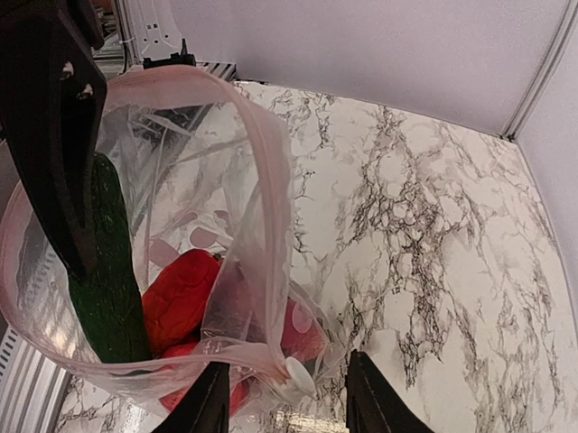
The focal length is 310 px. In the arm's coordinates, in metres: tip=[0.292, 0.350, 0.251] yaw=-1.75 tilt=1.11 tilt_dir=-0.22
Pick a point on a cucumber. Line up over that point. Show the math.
Cucumber: at (107, 302)
Going straight down, the gripper lands at: (265, 405)
Error right in the picture ≈ -0.092 m
Error up in the picture ≈ 0.036 m
Picture right, in the arm's axes = (cos(yaw), sin(yaw)) = (cos(-1.75), sin(-1.75)) = (-0.178, -0.984)
Picture up, in the arm's axes = (-sin(yaw), cos(yaw)) = (0.984, -0.178)
Move = error right × picture right + error up × picture up = -0.092 × (-0.178, -0.984) + 0.036 × (0.984, -0.178) = (0.052, 0.084) m
Target = tip + move = (0.292, 0.350) + (0.052, 0.084) = (0.344, 0.434) m
Length of the move = √(0.052² + 0.084²) = 0.099 m
Already lined up (within 0.02 m)? 0.099 ≥ 0.02, so no
